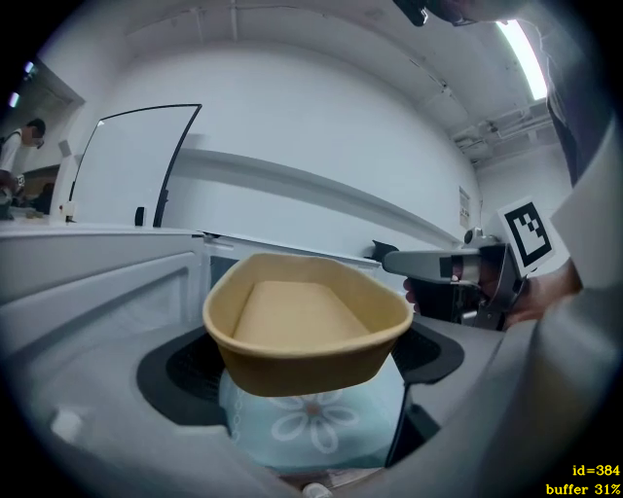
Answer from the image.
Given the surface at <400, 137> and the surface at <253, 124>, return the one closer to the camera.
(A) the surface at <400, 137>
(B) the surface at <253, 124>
B
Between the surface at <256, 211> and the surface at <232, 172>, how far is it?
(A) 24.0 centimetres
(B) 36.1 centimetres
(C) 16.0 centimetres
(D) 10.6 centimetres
B
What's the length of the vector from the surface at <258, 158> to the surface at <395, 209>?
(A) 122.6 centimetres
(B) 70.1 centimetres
A
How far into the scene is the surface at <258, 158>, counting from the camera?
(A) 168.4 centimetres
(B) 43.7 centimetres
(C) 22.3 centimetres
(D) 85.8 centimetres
D
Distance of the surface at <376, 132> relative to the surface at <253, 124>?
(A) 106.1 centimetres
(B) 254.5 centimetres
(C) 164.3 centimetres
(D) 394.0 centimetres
A
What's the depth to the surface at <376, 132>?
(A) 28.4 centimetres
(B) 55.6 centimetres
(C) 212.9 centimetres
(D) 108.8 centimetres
D
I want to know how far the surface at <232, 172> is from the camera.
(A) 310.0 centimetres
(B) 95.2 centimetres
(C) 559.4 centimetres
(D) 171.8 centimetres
B
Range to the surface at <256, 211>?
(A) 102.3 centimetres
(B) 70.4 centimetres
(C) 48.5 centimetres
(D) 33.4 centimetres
A
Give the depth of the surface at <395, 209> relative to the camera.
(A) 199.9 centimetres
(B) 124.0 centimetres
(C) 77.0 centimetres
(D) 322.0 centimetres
B
